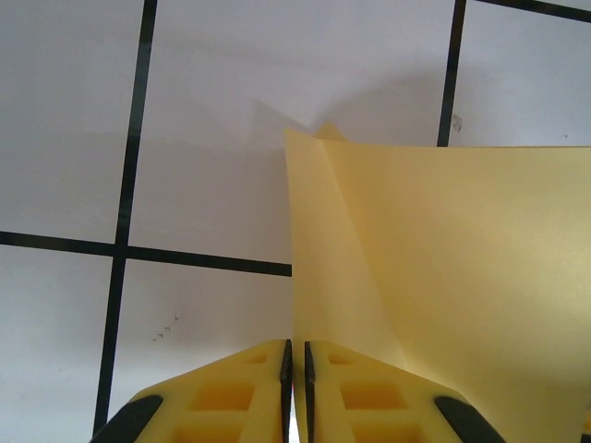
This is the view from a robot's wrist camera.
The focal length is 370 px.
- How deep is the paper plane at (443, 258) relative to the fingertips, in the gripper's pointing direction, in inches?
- About 1.4 in
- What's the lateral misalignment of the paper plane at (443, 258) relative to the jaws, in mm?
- Right 49 mm
